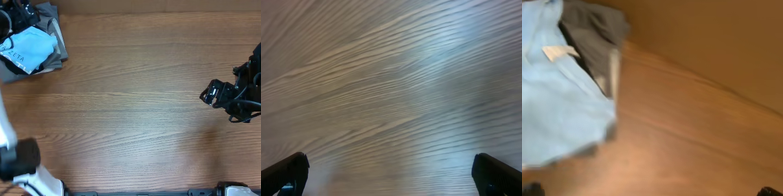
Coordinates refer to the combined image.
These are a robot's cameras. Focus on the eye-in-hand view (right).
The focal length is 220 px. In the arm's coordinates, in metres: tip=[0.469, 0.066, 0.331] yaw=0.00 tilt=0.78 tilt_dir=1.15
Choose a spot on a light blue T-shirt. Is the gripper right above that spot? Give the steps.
Light blue T-shirt: pixel (534, 100)
Spot straight below the gripper: (578, 175)
Gap right in the image ≈ -0.075 m
Gap up in the image ≈ 0.099 m
Image right, in the arm's axes = (cos(yaw), sin(yaw)) = (cos(0.00), sin(0.00)) = (1.000, 0.000)
Image up, in the arm's axes = (-sin(yaw), cos(yaw)) = (0.000, 1.000)
Move = gap right · image right + gap up · image up = -0.075 · (1.000, 0.000) + 0.099 · (0.000, 1.000) = (-0.075, 0.099) m
Goal = tip + move = (0.469, 0.066) + (-0.075, 0.099) = (0.394, 0.165) m
Length of the move = √((-0.075)² + 0.099²) = 0.124 m
Lined up (within 0.02 m)? 0.124 ≥ 0.02, so no
